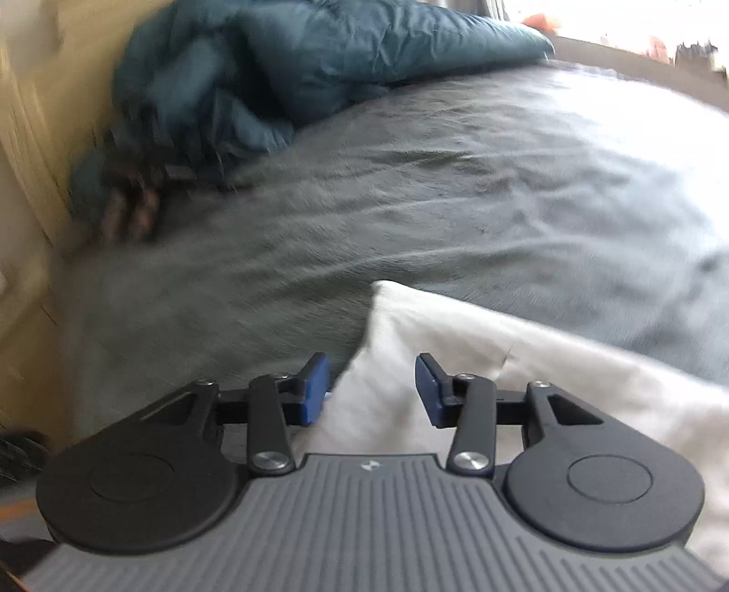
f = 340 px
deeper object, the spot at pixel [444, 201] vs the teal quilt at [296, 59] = the teal quilt at [296, 59]
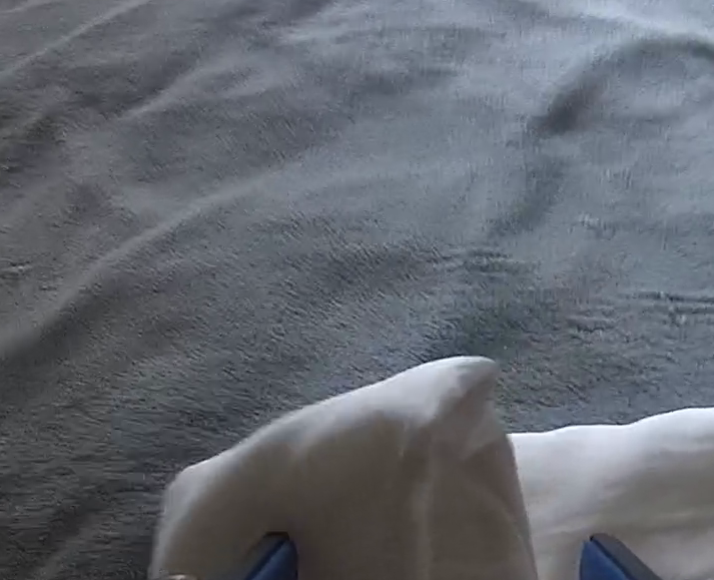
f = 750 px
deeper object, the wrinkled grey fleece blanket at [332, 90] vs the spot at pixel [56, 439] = the wrinkled grey fleece blanket at [332, 90]
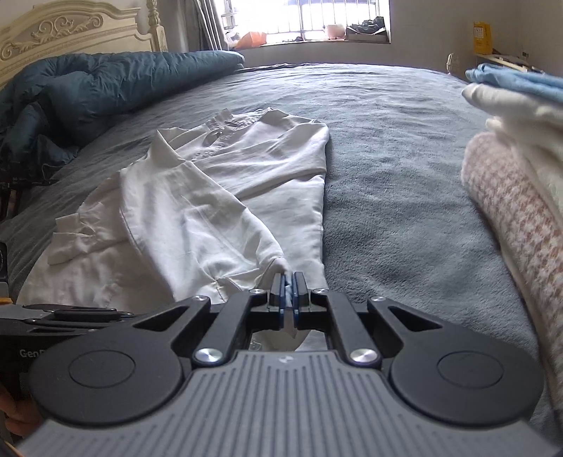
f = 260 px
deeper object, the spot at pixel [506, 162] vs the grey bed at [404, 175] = the grey bed at [404, 175]
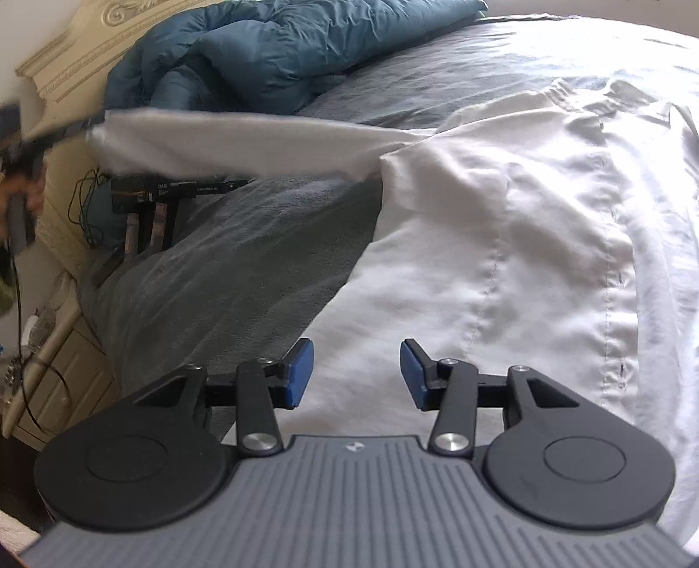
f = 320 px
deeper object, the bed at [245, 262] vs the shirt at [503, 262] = the bed
